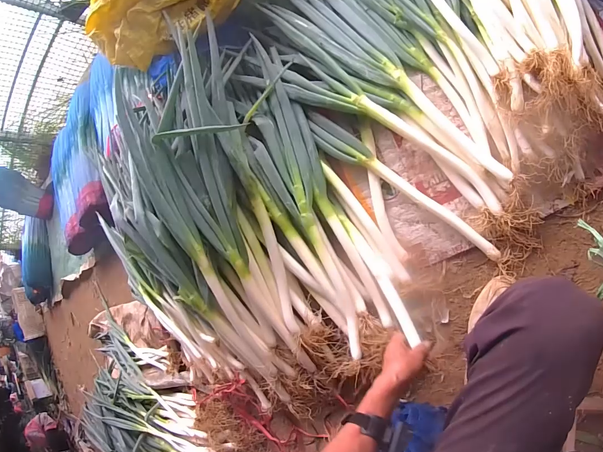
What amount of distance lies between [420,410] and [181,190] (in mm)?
759

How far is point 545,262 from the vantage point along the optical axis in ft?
1.779

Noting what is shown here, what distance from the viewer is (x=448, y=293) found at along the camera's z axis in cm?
65.3

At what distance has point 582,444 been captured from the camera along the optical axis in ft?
1.531

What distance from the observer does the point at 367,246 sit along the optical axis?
0.707 m

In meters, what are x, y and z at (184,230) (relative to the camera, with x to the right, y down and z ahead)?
(-0.253, 0.010, 0.709)

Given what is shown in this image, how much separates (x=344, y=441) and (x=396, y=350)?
0.192m

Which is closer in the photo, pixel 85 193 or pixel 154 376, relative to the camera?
pixel 154 376

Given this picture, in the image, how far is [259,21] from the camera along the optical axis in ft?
2.987

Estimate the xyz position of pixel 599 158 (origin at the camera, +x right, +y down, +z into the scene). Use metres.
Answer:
(0.554, -0.134, 0.464)

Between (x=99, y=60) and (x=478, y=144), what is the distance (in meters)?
1.552

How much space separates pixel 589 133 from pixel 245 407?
1193 mm

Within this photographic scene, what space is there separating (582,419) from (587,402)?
0.185 feet

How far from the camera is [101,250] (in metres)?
1.546

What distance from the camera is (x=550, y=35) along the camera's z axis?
1.365 feet

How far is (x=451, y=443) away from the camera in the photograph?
0.293m

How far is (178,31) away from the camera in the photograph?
0.709 meters

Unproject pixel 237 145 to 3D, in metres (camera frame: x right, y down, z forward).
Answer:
(-0.148, -0.175, 0.754)

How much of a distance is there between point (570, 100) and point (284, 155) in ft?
1.939
